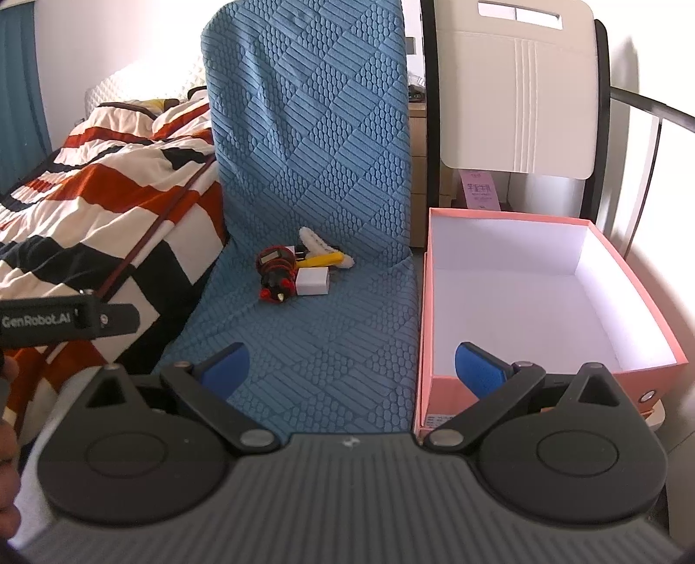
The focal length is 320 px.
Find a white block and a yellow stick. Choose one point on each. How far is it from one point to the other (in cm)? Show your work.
White block: at (312, 282), depth ≈ 53.1 cm
Yellow stick: at (319, 260), depth ≈ 56.4 cm
Gap across the image ≈ 3.8 cm
Depth gap = 56.4 − 53.1 = 3.3 cm
Total distance = √(gap across the image² + depth gap²) = √(3.8² + 3.3²) = 5.0 cm
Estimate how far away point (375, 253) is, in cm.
60.2
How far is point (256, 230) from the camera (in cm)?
60.9
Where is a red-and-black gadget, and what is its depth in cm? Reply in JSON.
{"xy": [274, 271], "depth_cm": 52.2}
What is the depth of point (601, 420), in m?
0.049
